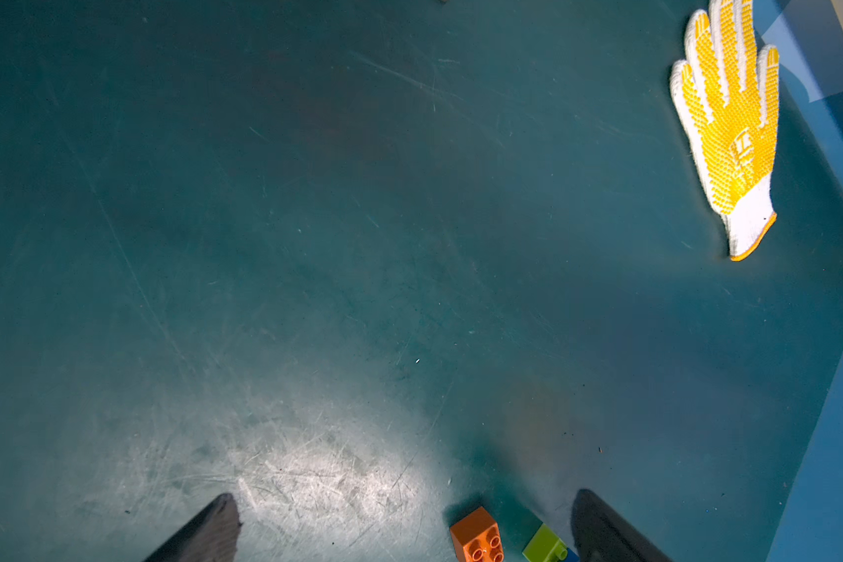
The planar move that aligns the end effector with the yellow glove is 28 centimeters right and 10 centimeters up.
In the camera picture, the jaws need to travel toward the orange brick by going down.
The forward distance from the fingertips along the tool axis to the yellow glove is 27 centimeters.
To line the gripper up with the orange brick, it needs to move 5 centimeters right.
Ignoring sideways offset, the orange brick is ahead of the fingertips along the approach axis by 8 centimeters.
